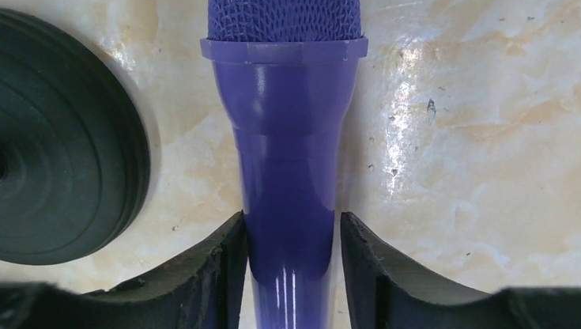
For this image, determine the depth of the spot at (255, 210).
Around 11.9 cm

Depth-wise, the spot at (96, 195) or the spot at (220, 319): which comes first?
The spot at (220, 319)

What's the camera's distance to the spot at (6, 266)?
Around 18.1 cm

From where this photo was taken, how far away is the spot at (541, 272)?
Around 15.5 cm

Is distance camera to the spot at (296, 88) smaller than 15 cm? (yes/no)
Yes

How far is the spot at (183, 68) from where the picture was taken?
Around 13.7 cm

Using depth, how far is the spot at (96, 195) from the spot at (220, 319)?
Around 8.0 cm

I'd like to know the distance between the spot at (541, 272) and the spot at (255, 210).
Around 14.0 cm

